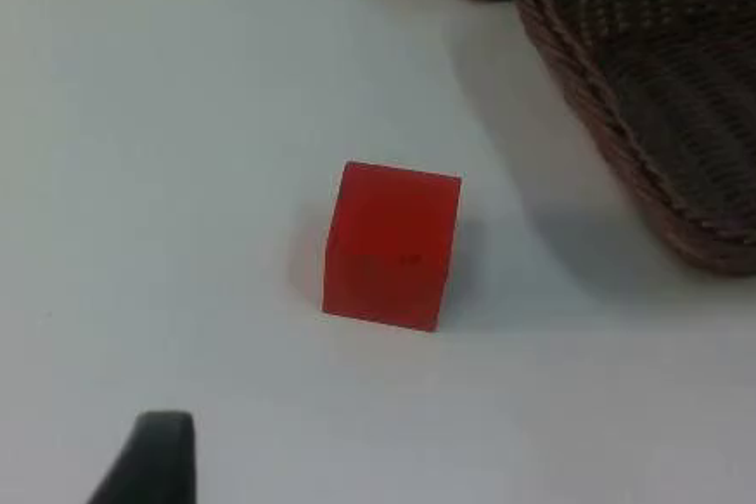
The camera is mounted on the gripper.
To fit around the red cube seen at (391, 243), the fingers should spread 0.049 metres.
